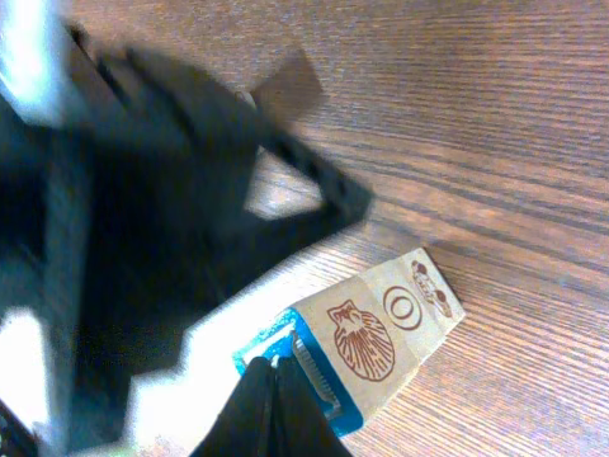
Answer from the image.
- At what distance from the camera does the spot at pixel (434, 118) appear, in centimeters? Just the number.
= 16.1
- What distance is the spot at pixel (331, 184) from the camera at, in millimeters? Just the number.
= 131
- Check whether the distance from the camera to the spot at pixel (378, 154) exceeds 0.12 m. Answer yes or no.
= Yes
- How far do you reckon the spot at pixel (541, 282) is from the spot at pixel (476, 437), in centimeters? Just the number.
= 6.7
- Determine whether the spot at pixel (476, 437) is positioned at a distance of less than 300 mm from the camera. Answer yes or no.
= Yes
